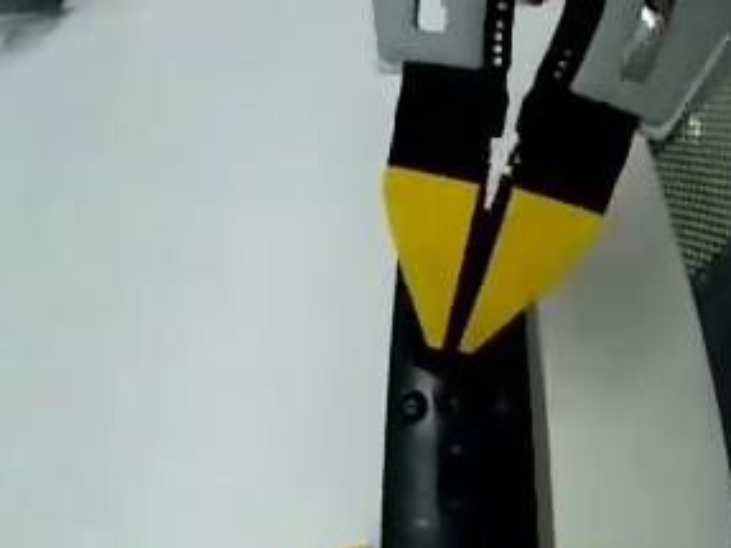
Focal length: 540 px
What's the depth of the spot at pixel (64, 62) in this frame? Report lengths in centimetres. approx. 33.3 centimetres
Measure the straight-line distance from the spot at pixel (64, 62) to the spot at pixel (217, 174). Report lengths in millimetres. approx. 225 millimetres
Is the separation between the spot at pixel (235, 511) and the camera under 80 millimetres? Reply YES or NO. NO
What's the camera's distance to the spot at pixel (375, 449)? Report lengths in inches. approx. 5.8 inches
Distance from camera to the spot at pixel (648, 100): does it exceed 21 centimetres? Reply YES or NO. NO
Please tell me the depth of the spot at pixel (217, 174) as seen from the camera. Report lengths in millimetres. approx. 225 millimetres
